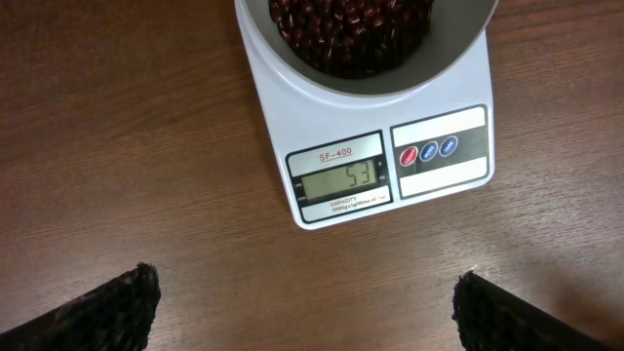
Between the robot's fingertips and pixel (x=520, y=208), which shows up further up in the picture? Pixel (x=520, y=208)
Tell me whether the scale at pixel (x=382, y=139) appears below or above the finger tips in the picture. Above
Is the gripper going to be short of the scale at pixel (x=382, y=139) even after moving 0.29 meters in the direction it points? No
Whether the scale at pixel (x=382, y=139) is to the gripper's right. Yes
